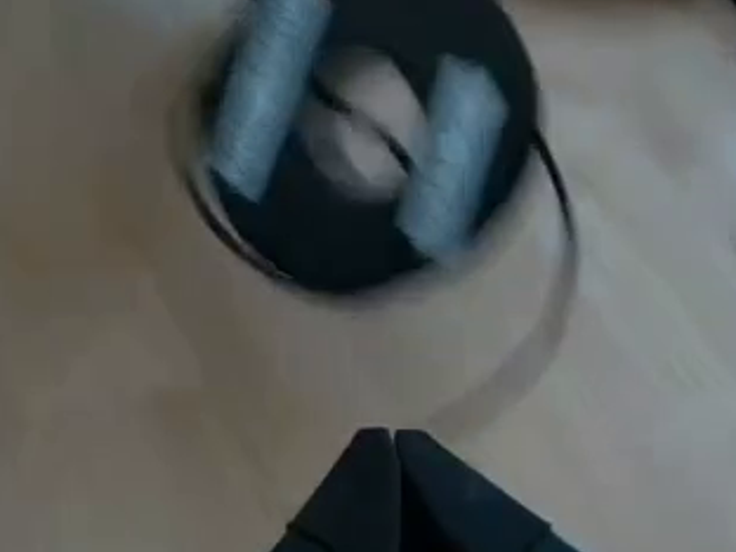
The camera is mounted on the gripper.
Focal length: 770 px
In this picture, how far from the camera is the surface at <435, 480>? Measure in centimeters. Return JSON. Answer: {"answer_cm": 8.4}
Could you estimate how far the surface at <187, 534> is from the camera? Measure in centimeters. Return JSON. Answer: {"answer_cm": 16.4}
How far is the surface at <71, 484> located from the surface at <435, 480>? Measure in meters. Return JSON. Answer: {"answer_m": 0.108}
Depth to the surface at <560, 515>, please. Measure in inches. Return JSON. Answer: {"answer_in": 8.0}
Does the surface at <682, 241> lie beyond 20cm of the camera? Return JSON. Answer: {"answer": true}
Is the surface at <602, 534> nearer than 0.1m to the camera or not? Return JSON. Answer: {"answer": false}
